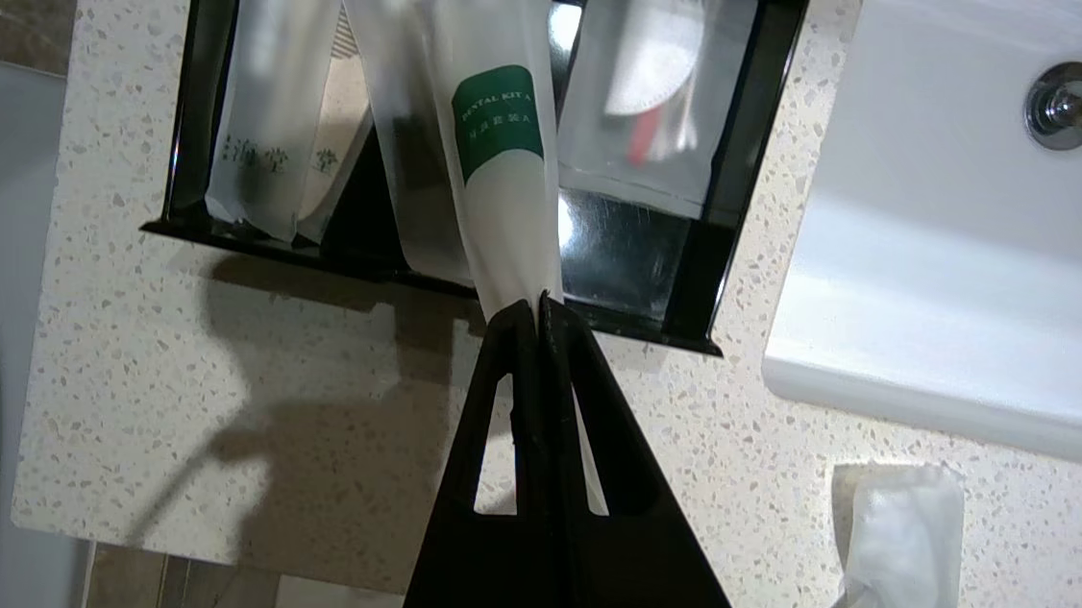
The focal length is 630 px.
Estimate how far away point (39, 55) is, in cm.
47.4
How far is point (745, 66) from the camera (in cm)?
24.0
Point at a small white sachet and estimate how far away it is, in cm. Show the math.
Location: (901, 557)
Edge pixels: (845, 563), (960, 568)
Size in pixels = sqrt((960 - 845)^2 + (568 - 563)^2) = 115 px
True size ≈ 5.0 cm
Depth = focal length * true size / size in pixels = 630 * 5.0 / 115 = 27.4 cm
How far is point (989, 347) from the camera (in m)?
0.343
